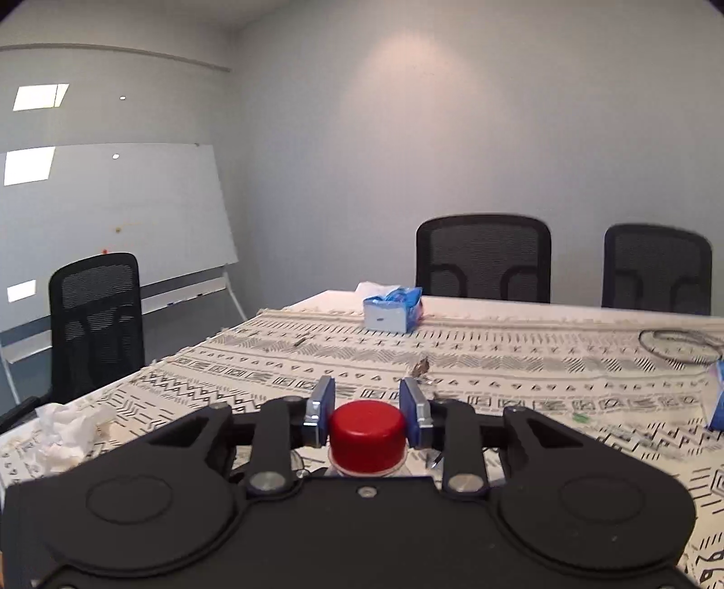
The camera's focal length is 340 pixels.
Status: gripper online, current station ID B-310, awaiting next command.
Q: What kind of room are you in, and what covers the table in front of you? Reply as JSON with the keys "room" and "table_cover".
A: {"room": "meeting room", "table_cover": "cream cloth with black patterns"}
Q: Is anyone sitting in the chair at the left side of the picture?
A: No, it's empty.
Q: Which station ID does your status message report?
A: The status message reports station ID B-310.
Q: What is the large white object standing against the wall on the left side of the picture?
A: A whiteboard.
Q: Give me the range from the camera to the tilted whiteboard at <113, 213>. Use a full sentence.
A: The tilted whiteboard at <113, 213> appears at a camera distance of 1.37 metres.
